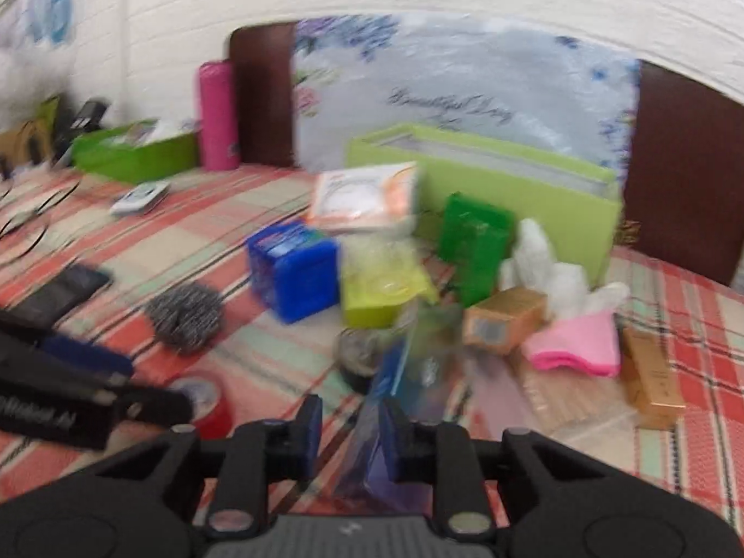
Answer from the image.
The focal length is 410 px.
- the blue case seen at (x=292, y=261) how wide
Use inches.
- Close to 2.6 in.
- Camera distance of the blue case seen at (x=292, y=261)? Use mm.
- It's 271 mm away.
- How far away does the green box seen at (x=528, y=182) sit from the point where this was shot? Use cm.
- It's 31.7 cm away.
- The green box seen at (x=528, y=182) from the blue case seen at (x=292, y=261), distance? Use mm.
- About 213 mm, straight-line.
